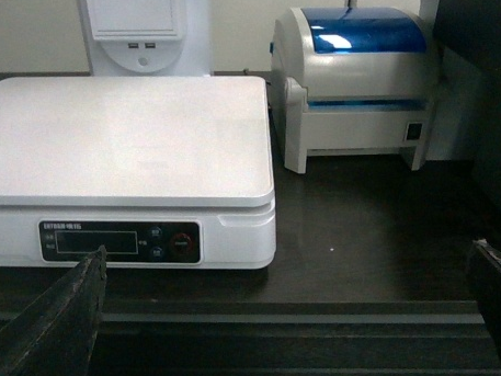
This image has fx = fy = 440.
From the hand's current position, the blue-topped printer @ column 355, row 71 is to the right.
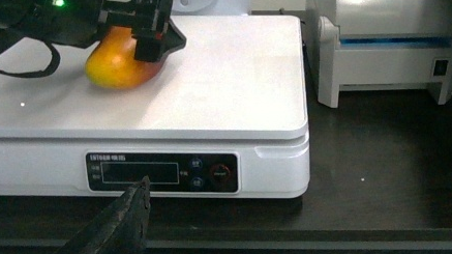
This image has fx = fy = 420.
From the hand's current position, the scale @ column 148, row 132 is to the left.
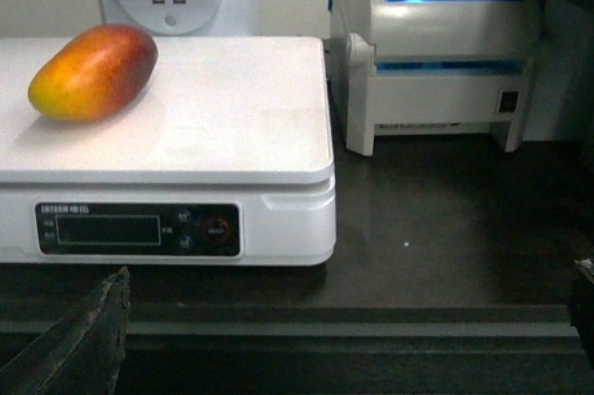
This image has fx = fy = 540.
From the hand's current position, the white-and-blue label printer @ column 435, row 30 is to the right.
